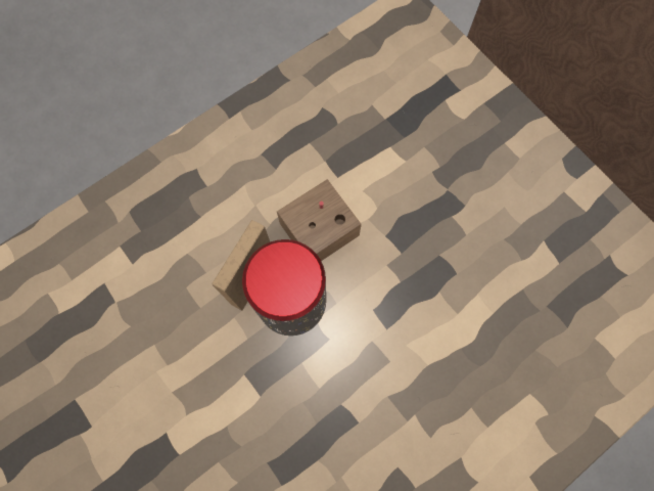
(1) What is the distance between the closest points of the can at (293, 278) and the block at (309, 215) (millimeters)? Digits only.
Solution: 5
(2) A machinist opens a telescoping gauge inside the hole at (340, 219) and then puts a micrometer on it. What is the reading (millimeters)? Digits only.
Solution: 12
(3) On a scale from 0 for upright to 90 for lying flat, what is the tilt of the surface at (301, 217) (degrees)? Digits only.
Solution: 90
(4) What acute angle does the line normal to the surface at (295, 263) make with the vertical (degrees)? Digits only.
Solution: 0
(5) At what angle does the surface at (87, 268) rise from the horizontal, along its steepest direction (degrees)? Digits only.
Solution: 0
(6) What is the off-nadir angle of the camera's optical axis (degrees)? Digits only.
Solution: 17
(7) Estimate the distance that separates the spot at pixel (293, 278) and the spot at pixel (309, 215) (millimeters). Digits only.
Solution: 111
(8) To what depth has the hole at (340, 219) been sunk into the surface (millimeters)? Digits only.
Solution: 16
